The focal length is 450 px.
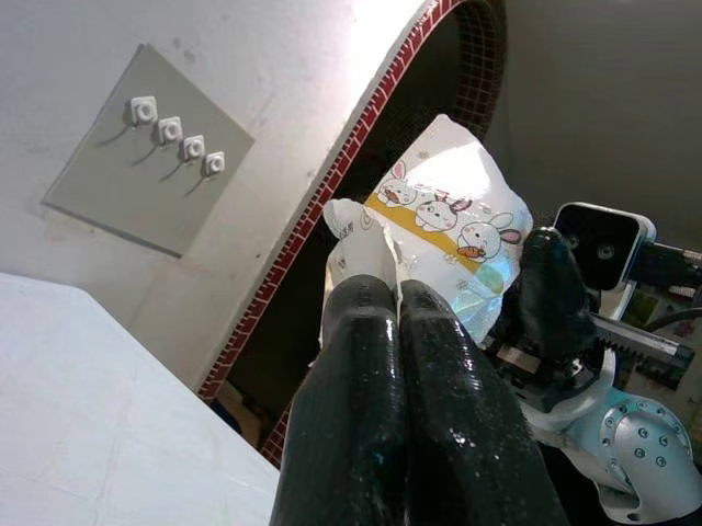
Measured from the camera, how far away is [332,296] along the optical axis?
0.302ft

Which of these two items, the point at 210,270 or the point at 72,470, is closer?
the point at 72,470

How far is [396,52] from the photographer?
1.153 metres

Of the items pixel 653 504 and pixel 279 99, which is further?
pixel 279 99

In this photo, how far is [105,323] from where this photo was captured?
690mm

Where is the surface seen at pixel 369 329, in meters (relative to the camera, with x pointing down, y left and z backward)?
(0.010, -0.002, -0.068)

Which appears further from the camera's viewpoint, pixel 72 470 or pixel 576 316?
pixel 72 470

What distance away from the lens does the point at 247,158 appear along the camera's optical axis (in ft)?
3.036

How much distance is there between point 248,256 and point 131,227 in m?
0.323

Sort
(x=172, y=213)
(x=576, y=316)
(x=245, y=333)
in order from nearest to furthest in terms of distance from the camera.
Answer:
(x=576, y=316) → (x=172, y=213) → (x=245, y=333)

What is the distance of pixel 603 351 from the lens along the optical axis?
21.8cm

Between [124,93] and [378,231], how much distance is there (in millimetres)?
701

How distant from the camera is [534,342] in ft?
0.643

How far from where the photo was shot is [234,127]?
2.833ft

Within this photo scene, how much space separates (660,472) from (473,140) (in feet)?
0.768

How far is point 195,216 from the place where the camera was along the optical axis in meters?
0.878

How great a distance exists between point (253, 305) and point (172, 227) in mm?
335

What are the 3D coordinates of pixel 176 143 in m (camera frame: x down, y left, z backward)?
(-0.213, 0.311, -0.774)

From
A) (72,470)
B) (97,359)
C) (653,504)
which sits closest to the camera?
(653,504)

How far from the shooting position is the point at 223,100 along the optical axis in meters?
0.819

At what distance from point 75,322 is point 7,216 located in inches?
6.96

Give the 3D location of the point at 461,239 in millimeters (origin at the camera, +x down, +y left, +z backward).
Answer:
(-8, -34, -142)

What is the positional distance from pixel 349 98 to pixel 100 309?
0.753m
